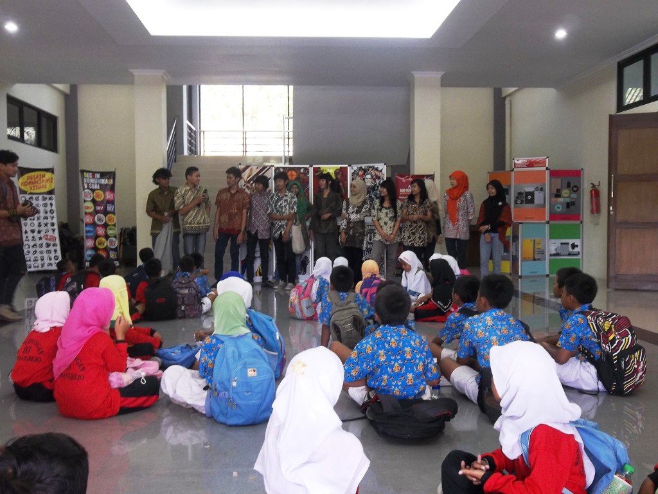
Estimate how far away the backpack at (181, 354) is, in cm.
474.7
